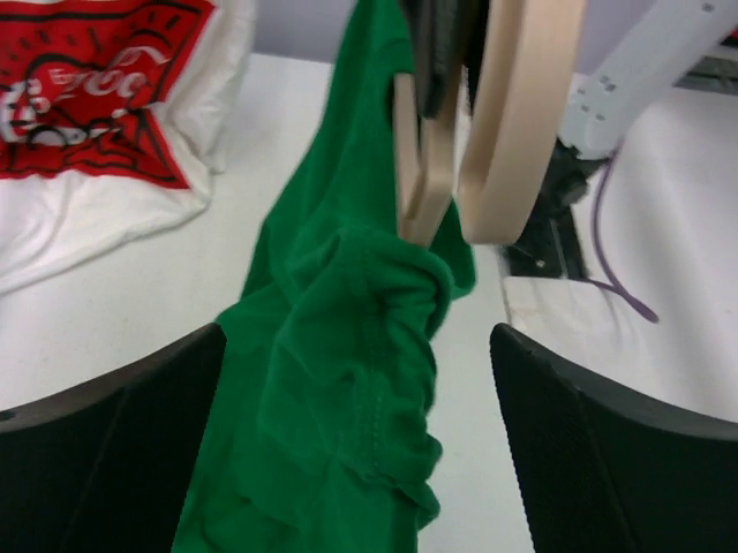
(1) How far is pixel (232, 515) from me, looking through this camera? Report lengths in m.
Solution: It's roughly 0.369 m from the lens.
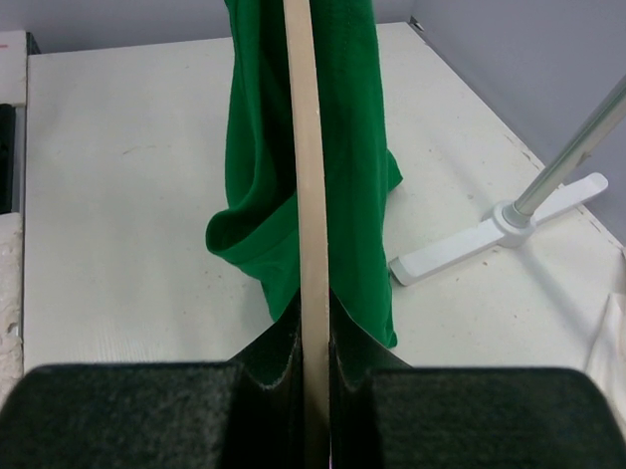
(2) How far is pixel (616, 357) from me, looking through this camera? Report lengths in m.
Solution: It's roughly 0.399 m from the lens.
